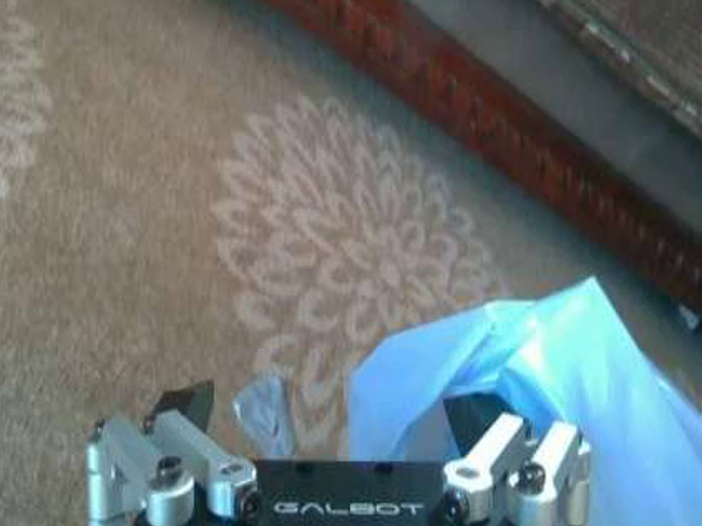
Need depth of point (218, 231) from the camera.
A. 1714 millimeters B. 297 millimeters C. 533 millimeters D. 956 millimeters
C
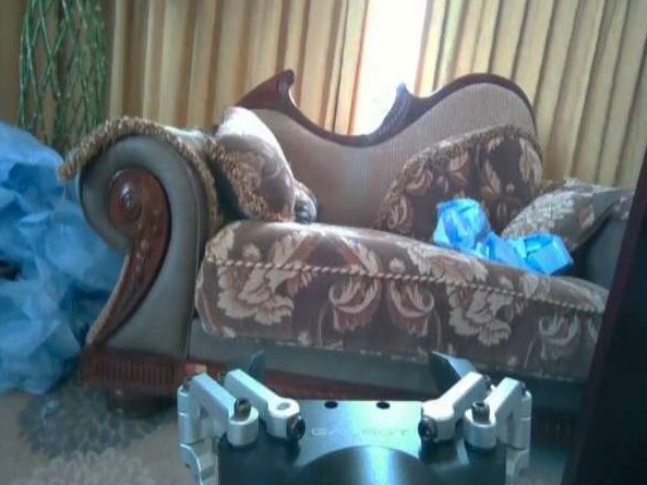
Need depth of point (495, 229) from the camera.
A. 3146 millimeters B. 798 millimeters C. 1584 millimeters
C
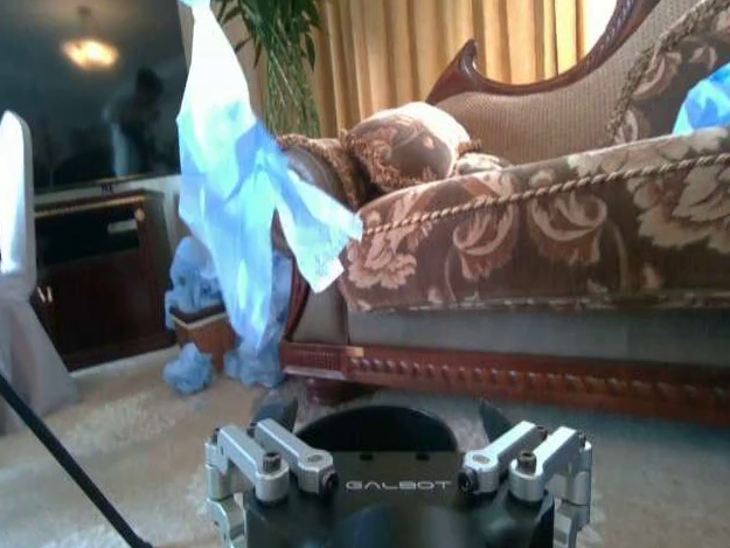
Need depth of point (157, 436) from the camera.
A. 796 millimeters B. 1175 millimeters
B
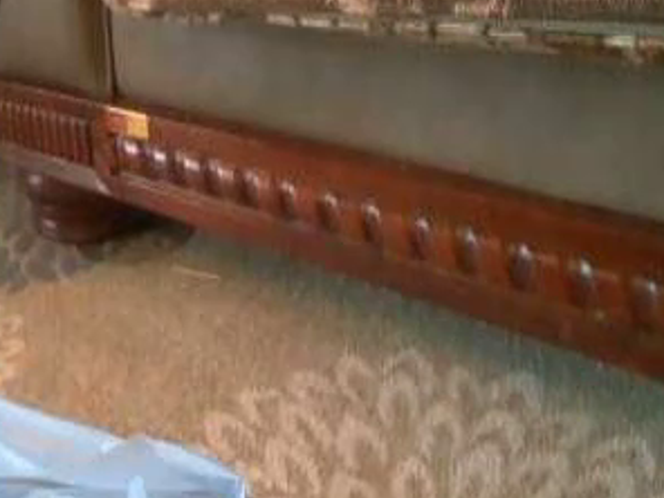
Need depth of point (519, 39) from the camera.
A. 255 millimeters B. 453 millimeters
B
